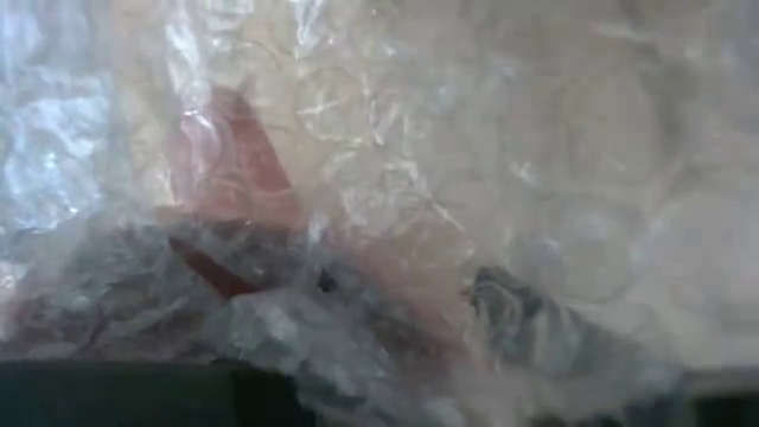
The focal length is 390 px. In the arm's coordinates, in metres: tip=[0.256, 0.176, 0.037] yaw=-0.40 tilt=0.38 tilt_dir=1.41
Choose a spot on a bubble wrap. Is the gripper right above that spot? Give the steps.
Bubble wrap: at (306, 153)
Where the gripper would land: (417, 262)
Offset right in the image ≈ -0.045 m
Offset up in the image ≈ 0.044 m
Image right, in the arm's axes = (cos(yaw), sin(yaw)) = (cos(-0.40), sin(-0.40)) = (0.921, -0.389)
Image up, in the arm's axes = (-sin(yaw), cos(yaw)) = (0.389, 0.921)
Move = offset right × image right + offset up × image up = -0.045 × (0.921, -0.389) + 0.044 × (0.389, 0.921) = (-0.024, 0.058) m
Target = tip + move = (0.256, 0.176) + (-0.024, 0.058) = (0.232, 0.234) m
Length of the move = √((-0.024)² + 0.058²) = 0.063 m
Lined up (within 0.02 m)? 0.063 ≥ 0.02, so no
